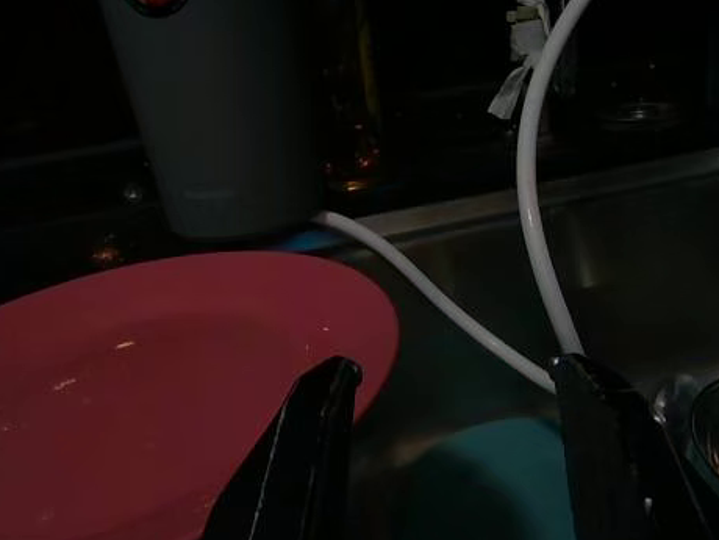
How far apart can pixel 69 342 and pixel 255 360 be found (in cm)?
9.9

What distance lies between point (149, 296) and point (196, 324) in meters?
0.035

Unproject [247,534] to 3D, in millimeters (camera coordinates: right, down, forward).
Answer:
(-12, 29, 69)

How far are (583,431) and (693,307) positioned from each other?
0.494 metres

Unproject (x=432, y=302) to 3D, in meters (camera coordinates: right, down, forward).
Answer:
(0.054, 0.024, 0.468)

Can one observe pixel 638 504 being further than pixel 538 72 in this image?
No

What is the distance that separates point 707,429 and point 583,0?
11.54 inches

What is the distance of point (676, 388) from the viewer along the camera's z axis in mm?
529

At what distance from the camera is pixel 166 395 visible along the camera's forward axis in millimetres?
267

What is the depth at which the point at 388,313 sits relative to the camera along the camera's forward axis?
233 mm

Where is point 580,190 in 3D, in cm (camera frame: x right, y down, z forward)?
(17.1, -6.1, 48.8)

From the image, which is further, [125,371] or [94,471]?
[125,371]

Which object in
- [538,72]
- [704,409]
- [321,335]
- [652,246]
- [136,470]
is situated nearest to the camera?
[136,470]

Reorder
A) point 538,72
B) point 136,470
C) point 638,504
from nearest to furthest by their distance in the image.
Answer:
point 638,504
point 136,470
point 538,72

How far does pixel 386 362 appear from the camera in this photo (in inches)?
7.34

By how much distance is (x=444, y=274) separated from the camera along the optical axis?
48.0cm

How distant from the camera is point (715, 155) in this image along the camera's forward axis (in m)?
0.509

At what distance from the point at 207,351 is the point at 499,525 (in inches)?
10.47

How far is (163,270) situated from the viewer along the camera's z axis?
13.31 inches

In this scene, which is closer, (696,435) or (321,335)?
(321,335)

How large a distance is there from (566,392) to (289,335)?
0.629 ft

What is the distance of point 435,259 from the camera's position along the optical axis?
475 mm

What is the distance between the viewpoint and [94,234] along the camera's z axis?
492 mm
